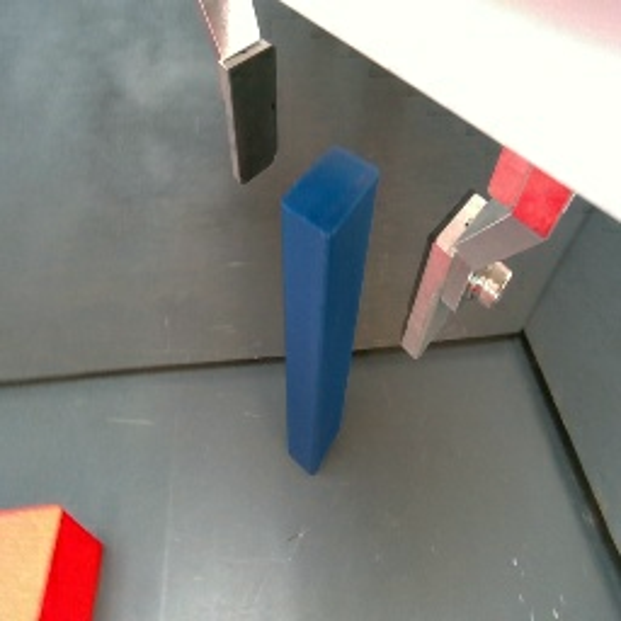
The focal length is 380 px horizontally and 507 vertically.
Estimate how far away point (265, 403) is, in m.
0.258
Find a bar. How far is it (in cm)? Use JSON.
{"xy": [323, 316], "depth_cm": 14.2}
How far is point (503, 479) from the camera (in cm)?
23.5
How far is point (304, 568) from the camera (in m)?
0.210
